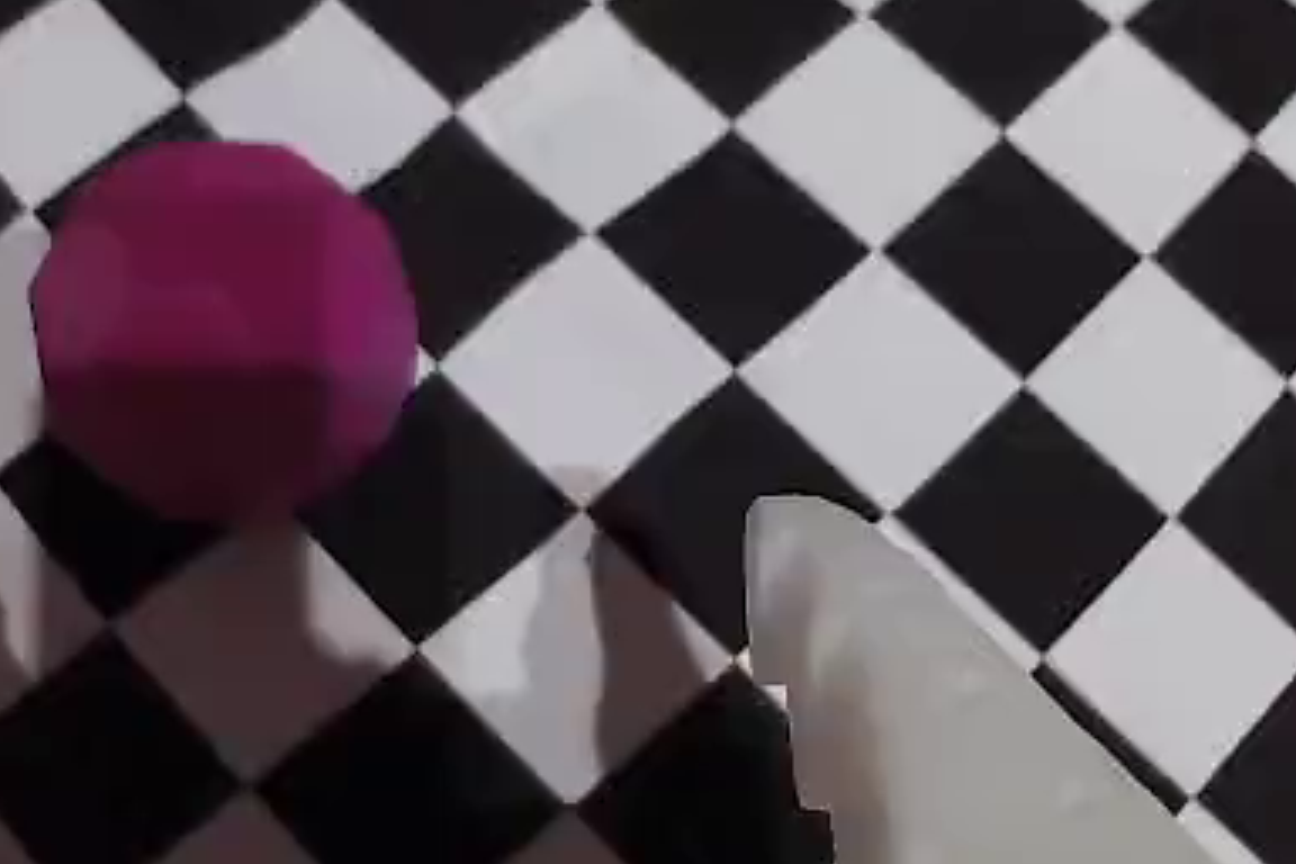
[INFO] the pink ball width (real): 1.3 inches
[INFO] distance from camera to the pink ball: 5.7 inches
